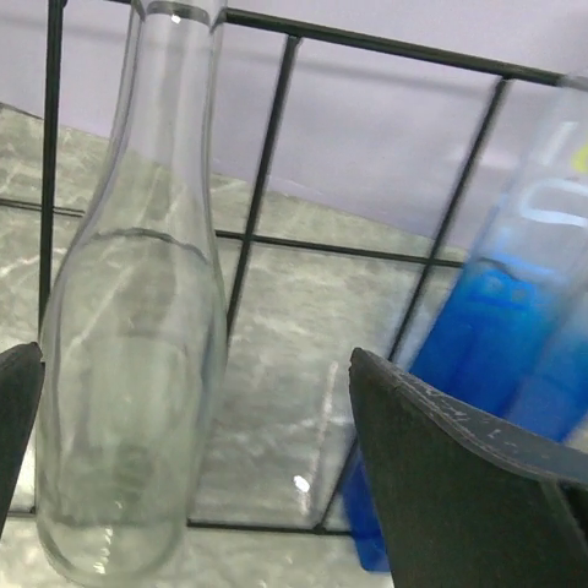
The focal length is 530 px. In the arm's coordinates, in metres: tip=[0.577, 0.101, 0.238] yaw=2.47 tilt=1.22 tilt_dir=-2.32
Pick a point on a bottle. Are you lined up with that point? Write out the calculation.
Bottle: at (132, 330)
Spot straight below the gripper: (158, 406)
Offset right in the image ≈ -0.014 m
Offset up in the image ≈ 0.029 m
Image right, in the arm's axes = (cos(yaw), sin(yaw)) = (cos(2.47), sin(2.47)) = (-0.783, 0.622)
Image up, in the arm's axes = (-sin(yaw), cos(yaw)) = (-0.622, -0.783)
Move = offset right × image right + offset up × image up = -0.014 × (-0.783, 0.622) + 0.029 × (-0.622, -0.783) = (-0.007, -0.031) m
Target = tip + move = (0.577, 0.101) + (-0.007, -0.031) = (0.570, 0.070) m
Length of the move = √((-0.007)² + (-0.031)²) = 0.032 m
Lined up (within 0.02 m)? 0.032 ≥ 0.02, so no
